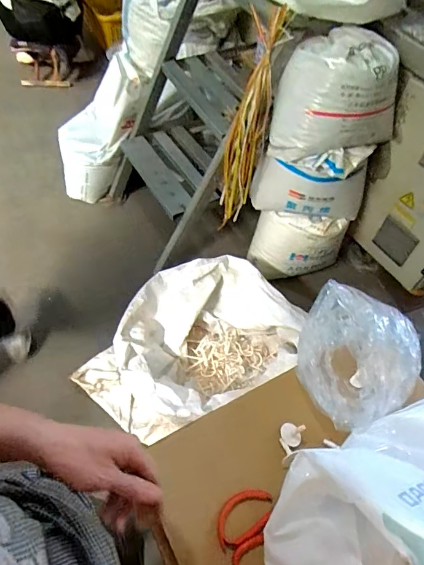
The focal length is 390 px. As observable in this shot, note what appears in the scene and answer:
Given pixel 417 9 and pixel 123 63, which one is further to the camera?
pixel 123 63

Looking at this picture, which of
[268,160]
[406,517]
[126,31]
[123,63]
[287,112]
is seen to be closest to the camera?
[406,517]

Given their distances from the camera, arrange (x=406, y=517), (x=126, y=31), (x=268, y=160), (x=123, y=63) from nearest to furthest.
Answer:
(x=406, y=517) < (x=268, y=160) < (x=126, y=31) < (x=123, y=63)

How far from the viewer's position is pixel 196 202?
1385mm

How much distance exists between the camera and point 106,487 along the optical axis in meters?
0.355

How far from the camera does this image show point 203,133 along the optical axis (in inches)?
70.73

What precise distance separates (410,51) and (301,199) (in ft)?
1.585

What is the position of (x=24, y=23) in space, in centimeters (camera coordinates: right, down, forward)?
(-105.1, -145.4, 220.2)

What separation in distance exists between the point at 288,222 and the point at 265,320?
35.5 centimetres

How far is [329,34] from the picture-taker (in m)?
1.134

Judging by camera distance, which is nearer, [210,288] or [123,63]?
[210,288]

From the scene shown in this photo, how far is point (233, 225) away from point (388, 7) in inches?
31.67

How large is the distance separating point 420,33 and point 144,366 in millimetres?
1215

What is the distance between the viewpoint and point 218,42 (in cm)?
165.0

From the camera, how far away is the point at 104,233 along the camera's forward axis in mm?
1839

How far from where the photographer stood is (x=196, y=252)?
166.0 centimetres

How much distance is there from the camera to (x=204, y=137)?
1.824m

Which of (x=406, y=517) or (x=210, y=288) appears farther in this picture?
(x=210, y=288)

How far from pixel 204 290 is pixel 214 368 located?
27.4 centimetres

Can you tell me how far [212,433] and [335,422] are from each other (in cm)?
18.4

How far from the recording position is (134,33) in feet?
5.303

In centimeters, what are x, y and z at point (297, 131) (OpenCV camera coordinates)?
(24.8, -44.2, 114.7)

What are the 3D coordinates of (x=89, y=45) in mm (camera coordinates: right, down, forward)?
(-696, -1346, 2234)
